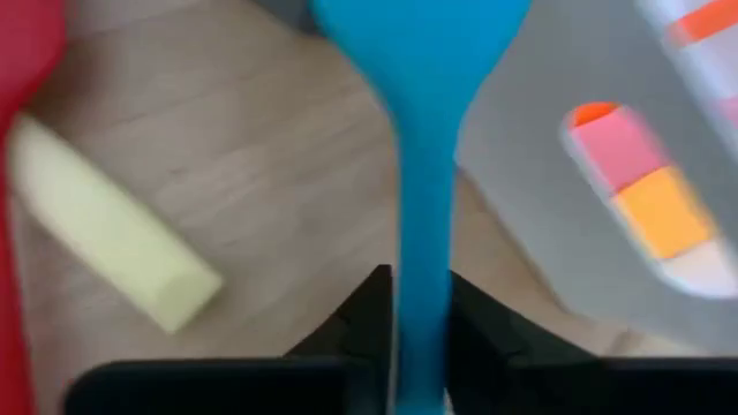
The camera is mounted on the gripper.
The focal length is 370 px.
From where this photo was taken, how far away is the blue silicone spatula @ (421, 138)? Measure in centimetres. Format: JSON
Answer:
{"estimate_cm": 7.3}
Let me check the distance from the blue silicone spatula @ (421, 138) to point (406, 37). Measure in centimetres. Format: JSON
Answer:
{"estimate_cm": 1.9}
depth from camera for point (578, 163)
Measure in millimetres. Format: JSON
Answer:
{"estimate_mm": 90}
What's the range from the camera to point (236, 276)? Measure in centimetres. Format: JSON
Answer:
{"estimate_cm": 11.0}
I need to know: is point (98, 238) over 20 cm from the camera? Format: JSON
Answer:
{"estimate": false}
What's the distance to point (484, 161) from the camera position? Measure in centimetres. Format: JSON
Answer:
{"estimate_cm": 11.8}
